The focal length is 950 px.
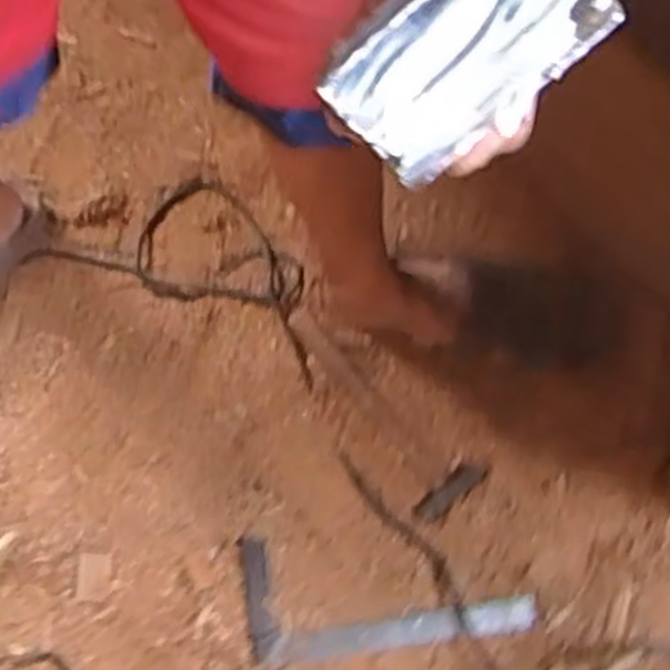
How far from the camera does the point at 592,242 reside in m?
1.049

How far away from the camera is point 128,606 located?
3.192 ft

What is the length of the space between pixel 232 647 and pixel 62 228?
20.65 inches

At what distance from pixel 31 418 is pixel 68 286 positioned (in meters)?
0.162

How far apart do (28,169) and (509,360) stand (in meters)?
0.618

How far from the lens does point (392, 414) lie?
3.480ft

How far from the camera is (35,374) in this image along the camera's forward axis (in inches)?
41.41

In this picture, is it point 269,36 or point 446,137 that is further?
point 269,36

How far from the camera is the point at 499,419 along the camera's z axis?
104.3 centimetres

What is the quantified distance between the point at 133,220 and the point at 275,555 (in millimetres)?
441

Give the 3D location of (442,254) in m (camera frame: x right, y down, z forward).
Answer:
(0.123, -0.090, 1.090)

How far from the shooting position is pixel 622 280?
3.389 feet

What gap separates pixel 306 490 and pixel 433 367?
0.648 ft

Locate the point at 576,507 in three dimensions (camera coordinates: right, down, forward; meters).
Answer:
(0.260, 0.186, 1.010)

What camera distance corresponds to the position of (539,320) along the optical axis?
3.473 ft

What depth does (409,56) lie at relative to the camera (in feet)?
1.189

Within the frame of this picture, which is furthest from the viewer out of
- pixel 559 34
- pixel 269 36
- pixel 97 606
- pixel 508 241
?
pixel 508 241

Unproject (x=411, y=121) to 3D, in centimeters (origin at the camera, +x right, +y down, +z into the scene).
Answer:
(3.0, -8.2, 37.6)

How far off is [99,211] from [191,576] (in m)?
0.454

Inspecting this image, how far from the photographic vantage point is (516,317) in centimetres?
106.2

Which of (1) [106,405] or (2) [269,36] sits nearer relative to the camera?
(2) [269,36]

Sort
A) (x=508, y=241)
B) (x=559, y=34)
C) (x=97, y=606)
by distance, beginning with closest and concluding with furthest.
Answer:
(x=559, y=34) < (x=97, y=606) < (x=508, y=241)

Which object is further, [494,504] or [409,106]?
[494,504]
